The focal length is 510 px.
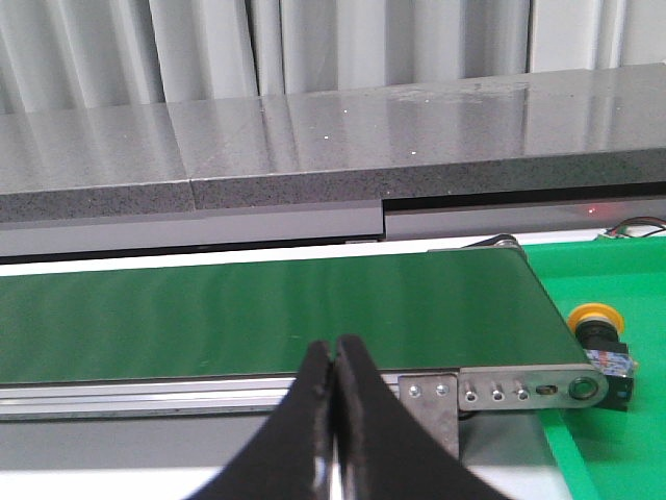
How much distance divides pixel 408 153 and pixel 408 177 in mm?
49

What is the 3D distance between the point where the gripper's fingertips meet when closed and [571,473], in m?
0.21

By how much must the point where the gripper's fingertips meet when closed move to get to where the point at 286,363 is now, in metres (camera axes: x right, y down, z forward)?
(-0.031, 0.043, 0.192)

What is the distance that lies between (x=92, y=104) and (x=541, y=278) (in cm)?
115.0

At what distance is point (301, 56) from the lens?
1110mm

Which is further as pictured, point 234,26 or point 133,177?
point 234,26

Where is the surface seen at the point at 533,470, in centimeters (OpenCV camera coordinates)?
(11.5, 13.5, 30.1)

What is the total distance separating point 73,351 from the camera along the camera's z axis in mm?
342

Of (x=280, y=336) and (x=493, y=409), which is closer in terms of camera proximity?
(x=493, y=409)

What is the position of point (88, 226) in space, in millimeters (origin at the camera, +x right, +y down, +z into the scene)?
(-304, -15, 629)

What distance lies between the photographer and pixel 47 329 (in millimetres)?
370

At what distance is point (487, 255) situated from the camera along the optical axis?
1.330 ft

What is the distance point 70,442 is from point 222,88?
3.230 feet

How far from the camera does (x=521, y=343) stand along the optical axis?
30.3 cm

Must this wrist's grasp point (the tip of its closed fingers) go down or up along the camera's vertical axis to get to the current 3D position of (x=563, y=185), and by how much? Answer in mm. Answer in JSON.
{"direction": "up", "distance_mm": 89}

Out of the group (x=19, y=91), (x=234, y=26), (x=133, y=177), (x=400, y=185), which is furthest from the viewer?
(x=19, y=91)

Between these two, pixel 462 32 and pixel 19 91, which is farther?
pixel 19 91

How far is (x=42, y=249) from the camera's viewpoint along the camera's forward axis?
0.65 m

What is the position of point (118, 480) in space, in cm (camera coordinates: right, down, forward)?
(-14.0, 15.4, 32.8)

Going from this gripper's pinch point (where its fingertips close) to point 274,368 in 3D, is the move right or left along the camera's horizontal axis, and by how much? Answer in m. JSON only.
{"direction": "left", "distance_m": 0.038}

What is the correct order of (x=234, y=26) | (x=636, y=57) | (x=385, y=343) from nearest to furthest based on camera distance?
1. (x=385, y=343)
2. (x=636, y=57)
3. (x=234, y=26)

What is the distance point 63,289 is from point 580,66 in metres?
1.02

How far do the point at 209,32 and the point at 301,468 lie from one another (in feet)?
4.02

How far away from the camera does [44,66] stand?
1220 mm

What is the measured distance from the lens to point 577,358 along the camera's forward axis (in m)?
0.29

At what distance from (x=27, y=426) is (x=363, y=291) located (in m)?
0.27

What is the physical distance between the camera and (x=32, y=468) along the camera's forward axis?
34.4 cm
